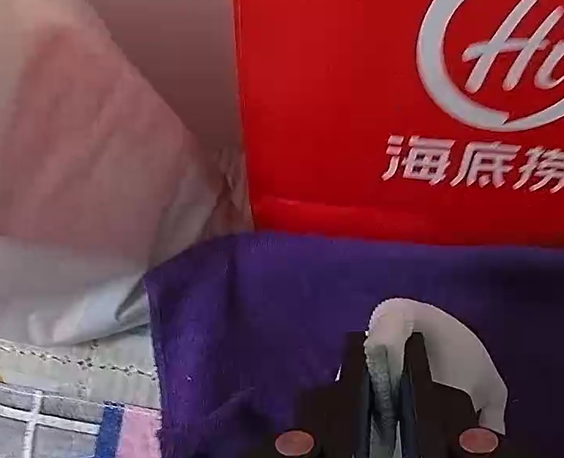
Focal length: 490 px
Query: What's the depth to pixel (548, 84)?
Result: about 17.4 cm
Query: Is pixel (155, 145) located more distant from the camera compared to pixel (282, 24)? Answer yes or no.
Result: yes
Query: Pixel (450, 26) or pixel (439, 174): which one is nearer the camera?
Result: pixel (450, 26)
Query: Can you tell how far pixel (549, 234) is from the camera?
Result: about 24.5 cm
